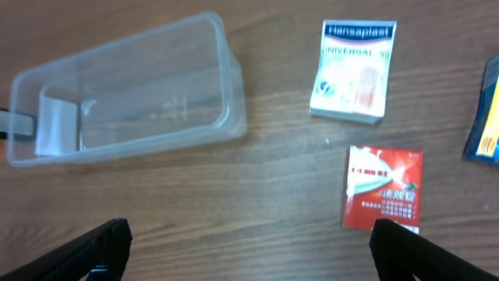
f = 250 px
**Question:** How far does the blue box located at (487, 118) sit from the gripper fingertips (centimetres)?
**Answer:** 28 cm

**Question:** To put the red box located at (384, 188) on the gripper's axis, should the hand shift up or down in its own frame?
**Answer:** down

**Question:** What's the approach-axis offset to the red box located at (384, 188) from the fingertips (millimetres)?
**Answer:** 143 mm

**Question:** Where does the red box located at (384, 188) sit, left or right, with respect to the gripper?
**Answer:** right

